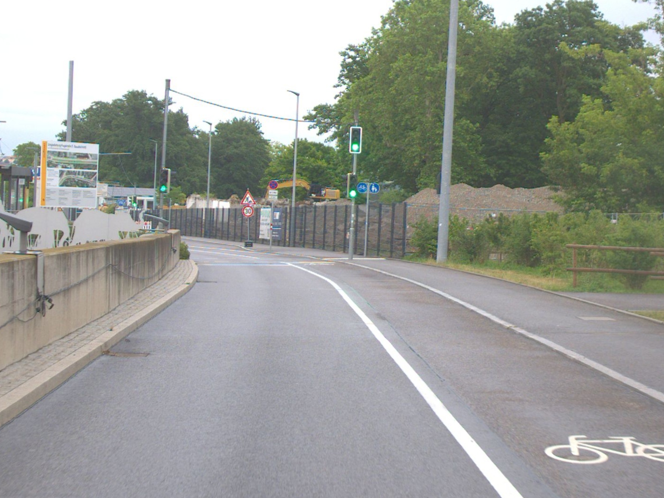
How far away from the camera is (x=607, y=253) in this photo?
1384 inches

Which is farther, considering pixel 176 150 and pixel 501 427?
pixel 176 150

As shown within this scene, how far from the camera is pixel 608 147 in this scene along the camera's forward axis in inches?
2325

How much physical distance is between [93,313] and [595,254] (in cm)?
2351

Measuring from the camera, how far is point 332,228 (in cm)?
7802

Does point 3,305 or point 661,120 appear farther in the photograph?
point 661,120

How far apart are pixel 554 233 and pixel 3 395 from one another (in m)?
33.6

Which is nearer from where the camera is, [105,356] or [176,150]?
[105,356]

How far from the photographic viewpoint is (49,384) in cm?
1327

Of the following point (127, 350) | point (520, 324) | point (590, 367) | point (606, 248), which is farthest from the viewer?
point (606, 248)

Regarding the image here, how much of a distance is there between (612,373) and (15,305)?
19.0 feet

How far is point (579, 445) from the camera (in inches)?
434

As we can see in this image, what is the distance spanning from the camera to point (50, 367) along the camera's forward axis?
14.5 metres

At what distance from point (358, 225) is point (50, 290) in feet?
181

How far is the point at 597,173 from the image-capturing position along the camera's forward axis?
197 ft

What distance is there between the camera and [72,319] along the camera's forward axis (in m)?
17.9

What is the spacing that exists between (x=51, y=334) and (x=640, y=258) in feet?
67.7

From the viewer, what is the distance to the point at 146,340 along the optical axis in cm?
1924

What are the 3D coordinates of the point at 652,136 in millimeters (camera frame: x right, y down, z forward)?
(12147, -4220, 61519)

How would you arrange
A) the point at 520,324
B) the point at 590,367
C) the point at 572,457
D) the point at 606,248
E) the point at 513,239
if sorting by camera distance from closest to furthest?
the point at 572,457 → the point at 590,367 → the point at 520,324 → the point at 606,248 → the point at 513,239

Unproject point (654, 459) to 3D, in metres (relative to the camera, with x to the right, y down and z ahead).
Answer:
(2.07, 1.34, 10.45)

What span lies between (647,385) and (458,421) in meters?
3.11

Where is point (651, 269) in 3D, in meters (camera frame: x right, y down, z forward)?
(6.68, 0.42, 33.92)
